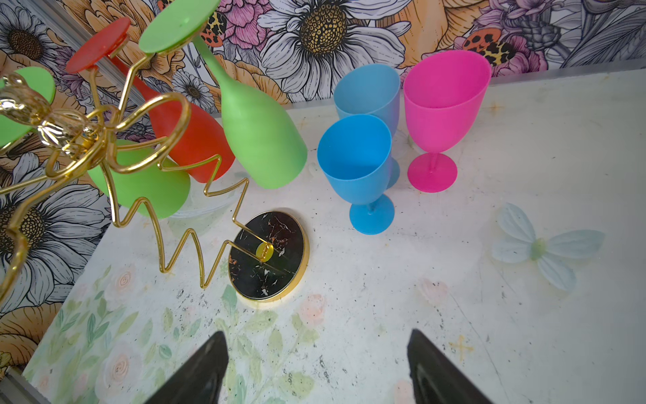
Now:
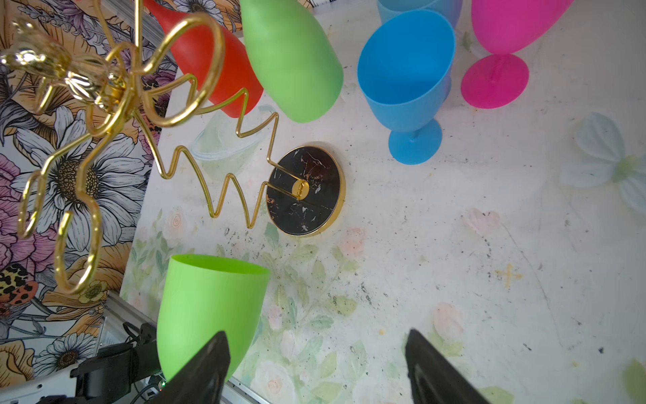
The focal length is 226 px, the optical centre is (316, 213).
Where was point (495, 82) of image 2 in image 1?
[433, 172]
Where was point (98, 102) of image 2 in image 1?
[65, 149]
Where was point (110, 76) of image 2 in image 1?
[85, 129]
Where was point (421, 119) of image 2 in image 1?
[372, 194]
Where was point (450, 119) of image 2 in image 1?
[400, 198]
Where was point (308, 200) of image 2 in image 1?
[271, 263]
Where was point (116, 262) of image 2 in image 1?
[34, 328]
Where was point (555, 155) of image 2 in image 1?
[484, 233]
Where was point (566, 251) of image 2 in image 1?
[506, 323]
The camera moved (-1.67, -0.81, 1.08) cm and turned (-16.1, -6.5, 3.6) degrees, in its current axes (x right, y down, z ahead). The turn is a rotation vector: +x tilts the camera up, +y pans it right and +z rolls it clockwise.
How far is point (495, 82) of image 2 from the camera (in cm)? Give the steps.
Match in image 1: (433, 172)
Lens distortion: small, but non-square pixels can throw off triangulation
Estimated depth ≈ 30.9 cm
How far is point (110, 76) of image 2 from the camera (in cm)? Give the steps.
Match in image 1: (85, 129)
Lens distortion: small, but non-square pixels can throw off triangulation
Estimated depth ≈ 15.2 cm
